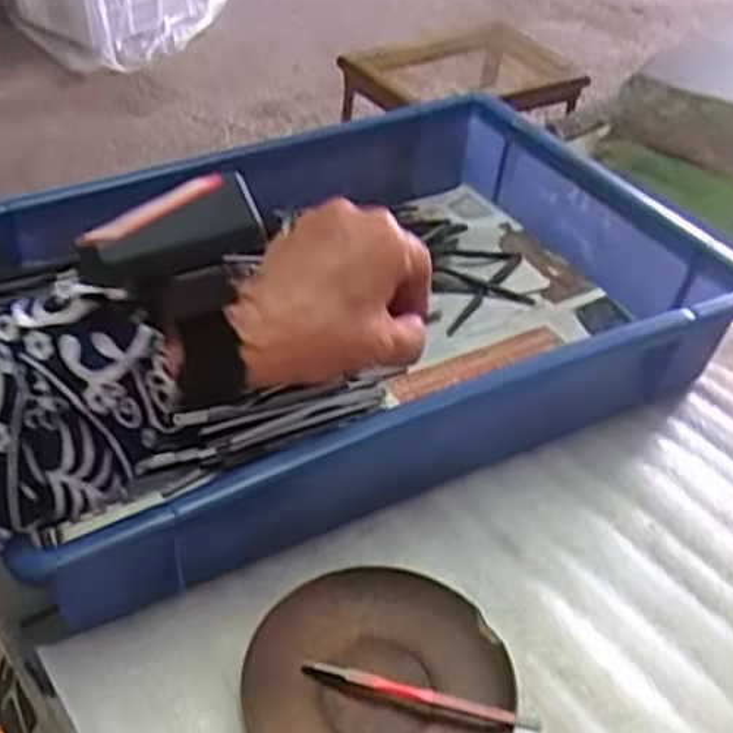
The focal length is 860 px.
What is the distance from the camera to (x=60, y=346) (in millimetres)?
320

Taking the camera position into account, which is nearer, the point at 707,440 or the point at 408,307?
the point at 408,307

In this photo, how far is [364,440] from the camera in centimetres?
39.6

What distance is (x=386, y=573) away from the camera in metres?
0.41

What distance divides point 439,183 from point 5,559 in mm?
476

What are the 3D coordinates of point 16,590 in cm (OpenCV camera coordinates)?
(-17.0, 10.8, 39.9)

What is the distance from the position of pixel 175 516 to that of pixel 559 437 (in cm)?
24.2

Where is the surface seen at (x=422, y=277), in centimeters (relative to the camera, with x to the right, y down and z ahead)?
(2.6, -4.2, 42.0)

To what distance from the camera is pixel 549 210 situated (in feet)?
2.07

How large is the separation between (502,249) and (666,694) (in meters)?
0.34

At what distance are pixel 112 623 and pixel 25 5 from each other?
210.9 cm

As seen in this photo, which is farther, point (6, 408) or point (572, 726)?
point (572, 726)

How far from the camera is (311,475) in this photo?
0.40 m

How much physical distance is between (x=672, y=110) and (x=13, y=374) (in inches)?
24.03

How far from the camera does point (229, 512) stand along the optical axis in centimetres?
37.9

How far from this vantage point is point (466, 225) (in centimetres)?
66.1

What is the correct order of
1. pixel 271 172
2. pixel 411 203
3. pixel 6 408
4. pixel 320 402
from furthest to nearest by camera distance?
pixel 411 203
pixel 271 172
pixel 320 402
pixel 6 408

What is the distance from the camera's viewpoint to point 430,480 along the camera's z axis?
46.1 cm

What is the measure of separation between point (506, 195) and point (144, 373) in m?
0.42

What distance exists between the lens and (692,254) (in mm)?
532

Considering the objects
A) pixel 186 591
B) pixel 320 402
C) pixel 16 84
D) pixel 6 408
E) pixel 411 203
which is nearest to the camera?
pixel 6 408

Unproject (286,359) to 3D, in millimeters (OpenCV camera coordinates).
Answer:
(-33, -2, 357)

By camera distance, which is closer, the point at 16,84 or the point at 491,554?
the point at 491,554
